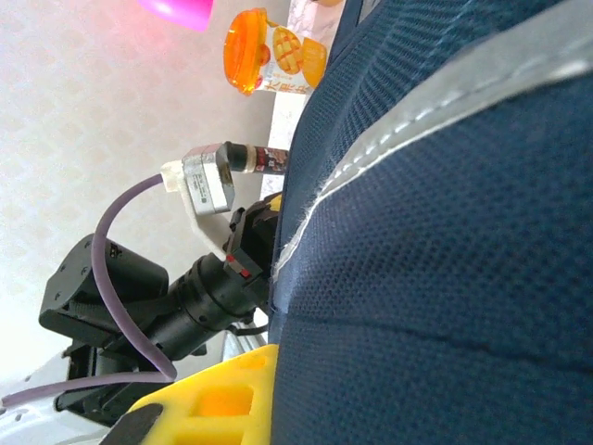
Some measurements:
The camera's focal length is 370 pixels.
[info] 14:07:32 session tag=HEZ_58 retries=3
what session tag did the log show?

HEZ_58

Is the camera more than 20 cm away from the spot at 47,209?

yes

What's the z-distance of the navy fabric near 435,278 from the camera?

5.0 cm

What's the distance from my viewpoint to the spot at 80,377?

29.3 cm

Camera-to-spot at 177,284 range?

29.2 cm

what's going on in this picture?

a sideways close-up of dark blue woven fabric with a light grey strip, with a black robot arm, a yellow plastic part and a few small containers beside it.

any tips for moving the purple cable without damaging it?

move it gently, don't yank or kink it

